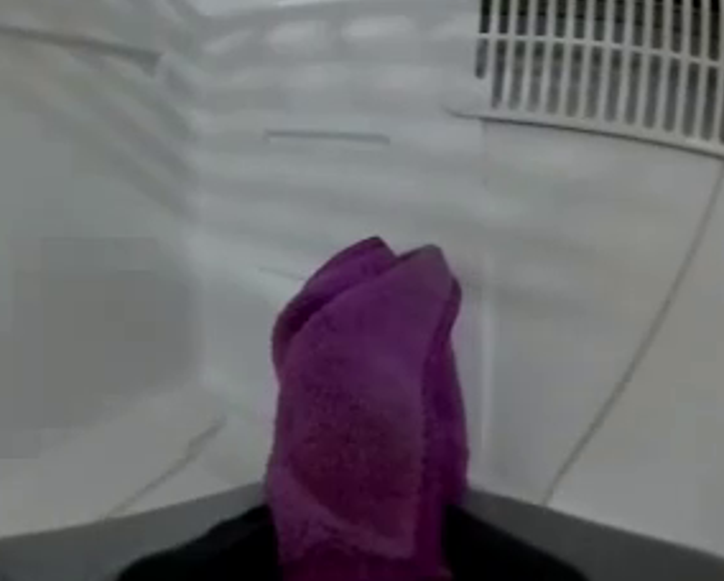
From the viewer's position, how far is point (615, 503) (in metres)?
0.119

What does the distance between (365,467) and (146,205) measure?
0.146 m

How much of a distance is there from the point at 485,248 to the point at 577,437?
7.6cm

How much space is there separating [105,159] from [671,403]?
22.8 cm

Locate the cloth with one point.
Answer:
[365, 401]

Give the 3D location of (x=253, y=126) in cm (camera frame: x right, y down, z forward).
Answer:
(-4.6, -6.9, 15.3)

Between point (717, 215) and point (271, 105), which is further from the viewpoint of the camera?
point (271, 105)

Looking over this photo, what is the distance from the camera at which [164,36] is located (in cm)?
13.9

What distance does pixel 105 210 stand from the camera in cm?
14.1

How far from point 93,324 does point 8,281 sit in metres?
0.041

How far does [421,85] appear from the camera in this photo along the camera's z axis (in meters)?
0.121

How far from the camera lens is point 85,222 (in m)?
0.135

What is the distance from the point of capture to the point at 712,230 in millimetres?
92

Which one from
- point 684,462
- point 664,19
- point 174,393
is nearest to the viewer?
point 664,19

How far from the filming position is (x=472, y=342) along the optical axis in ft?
0.442

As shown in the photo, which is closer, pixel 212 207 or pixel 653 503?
pixel 653 503

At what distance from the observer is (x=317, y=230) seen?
15.2 cm

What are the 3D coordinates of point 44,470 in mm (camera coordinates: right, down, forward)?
(-133, 75, 126)
